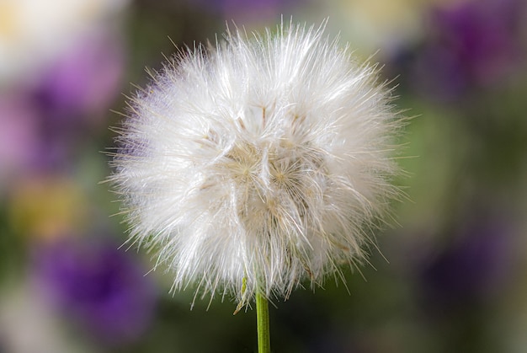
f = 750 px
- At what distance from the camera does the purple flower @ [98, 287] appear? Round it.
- approximately 23 cm
